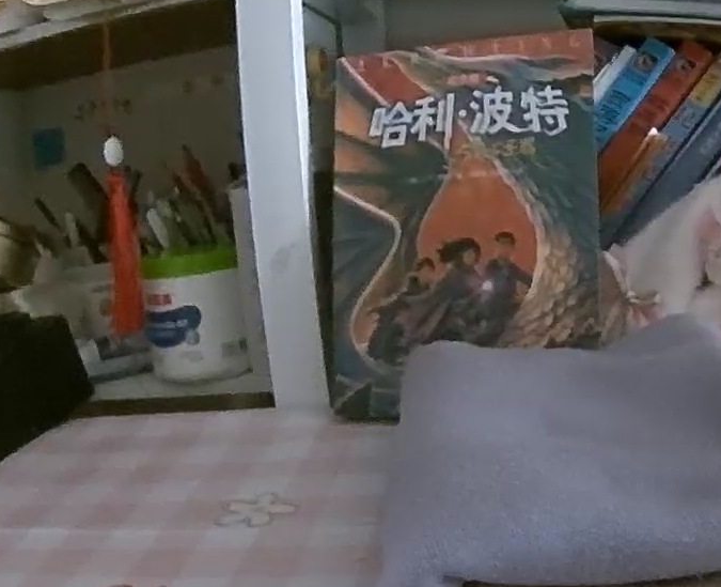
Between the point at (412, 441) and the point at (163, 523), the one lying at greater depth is the point at (163, 523).
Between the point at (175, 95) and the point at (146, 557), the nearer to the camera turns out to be the point at (146, 557).
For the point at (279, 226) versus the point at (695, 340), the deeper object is the point at (279, 226).
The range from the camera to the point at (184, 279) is 23.8 in.
